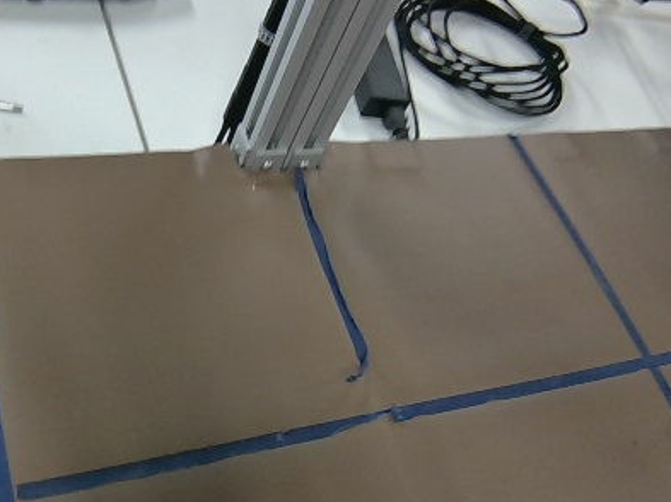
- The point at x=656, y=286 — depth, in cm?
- approximately 70.3 centimeters
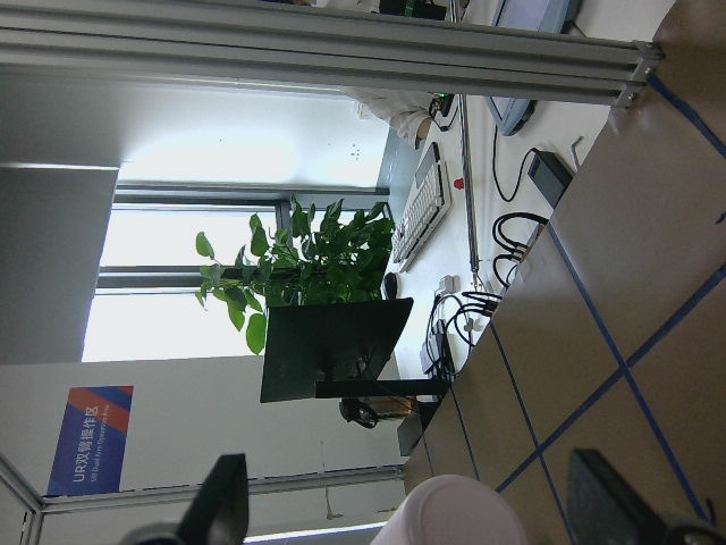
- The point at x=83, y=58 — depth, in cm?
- approximately 45.1 centimeters
